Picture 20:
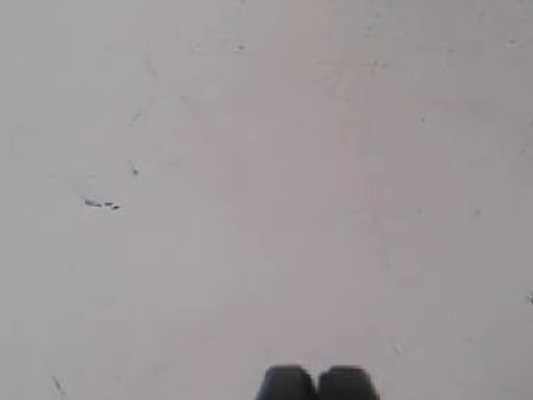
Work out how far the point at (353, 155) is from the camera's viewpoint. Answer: 30.7 centimetres
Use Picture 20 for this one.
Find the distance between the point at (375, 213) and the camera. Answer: 28.8 centimetres
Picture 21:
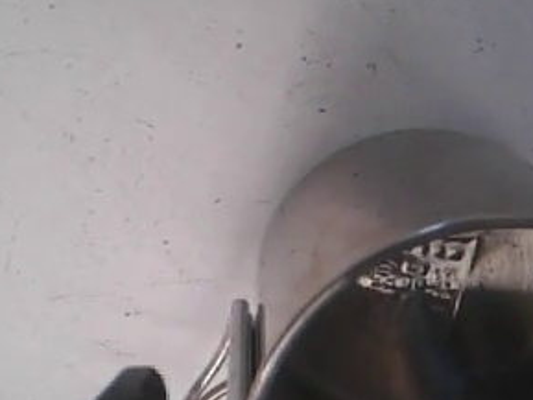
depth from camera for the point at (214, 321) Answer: 21.9 centimetres
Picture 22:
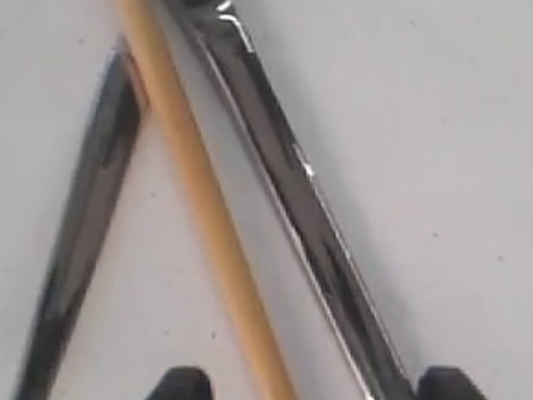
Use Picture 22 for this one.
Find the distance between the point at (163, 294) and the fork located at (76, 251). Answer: 1.9 centimetres
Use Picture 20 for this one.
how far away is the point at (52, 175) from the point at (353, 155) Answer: 11.2 centimetres
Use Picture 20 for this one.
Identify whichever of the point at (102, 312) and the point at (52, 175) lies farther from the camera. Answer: the point at (52, 175)
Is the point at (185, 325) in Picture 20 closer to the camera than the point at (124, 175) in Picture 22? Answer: nope
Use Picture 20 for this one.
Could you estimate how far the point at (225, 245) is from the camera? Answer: 29.4 centimetres
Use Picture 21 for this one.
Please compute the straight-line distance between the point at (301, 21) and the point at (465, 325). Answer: 8.0 centimetres
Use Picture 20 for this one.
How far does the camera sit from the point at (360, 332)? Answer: 26.1 centimetres
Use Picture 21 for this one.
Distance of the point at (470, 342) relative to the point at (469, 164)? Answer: 5.2 centimetres
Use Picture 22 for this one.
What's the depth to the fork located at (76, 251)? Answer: 17.6 centimetres
